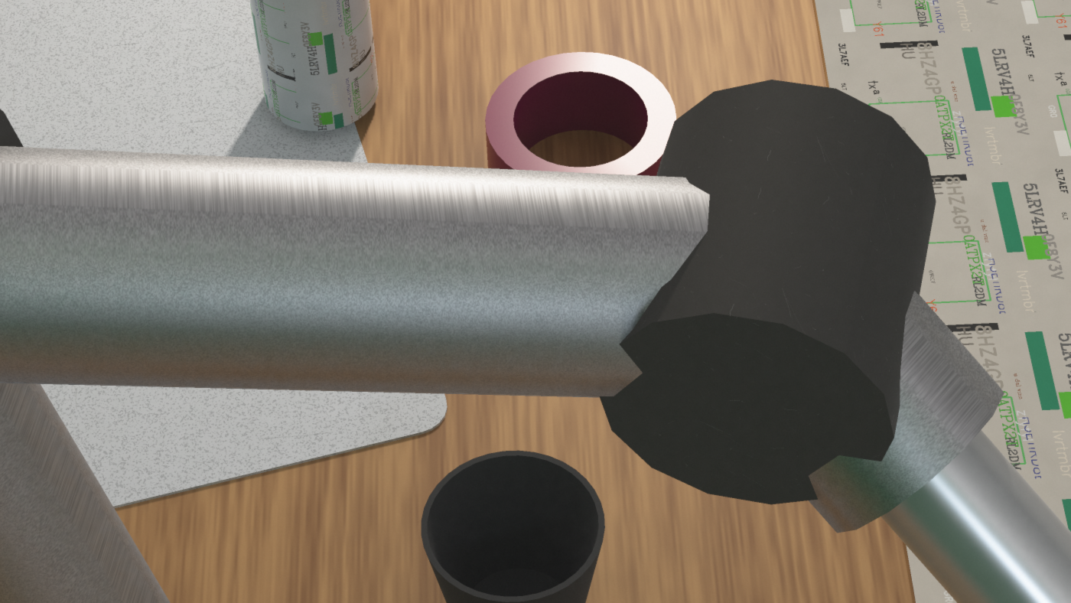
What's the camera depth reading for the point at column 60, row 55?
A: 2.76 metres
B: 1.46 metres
B: 1.46 metres
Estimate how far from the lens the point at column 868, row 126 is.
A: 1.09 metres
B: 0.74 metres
B: 0.74 metres
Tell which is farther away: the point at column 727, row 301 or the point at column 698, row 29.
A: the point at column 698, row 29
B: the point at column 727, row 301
A: the point at column 698, row 29
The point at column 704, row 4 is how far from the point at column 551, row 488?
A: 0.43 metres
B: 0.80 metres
A: 0.43 metres
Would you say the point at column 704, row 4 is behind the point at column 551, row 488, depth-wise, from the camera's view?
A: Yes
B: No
A: Yes
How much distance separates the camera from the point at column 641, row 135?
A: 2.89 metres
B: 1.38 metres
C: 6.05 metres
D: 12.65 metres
B: 1.38 metres
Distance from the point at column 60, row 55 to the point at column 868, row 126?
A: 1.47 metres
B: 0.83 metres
B: 0.83 metres
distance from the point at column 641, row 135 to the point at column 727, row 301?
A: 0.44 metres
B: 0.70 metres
B: 0.70 metres
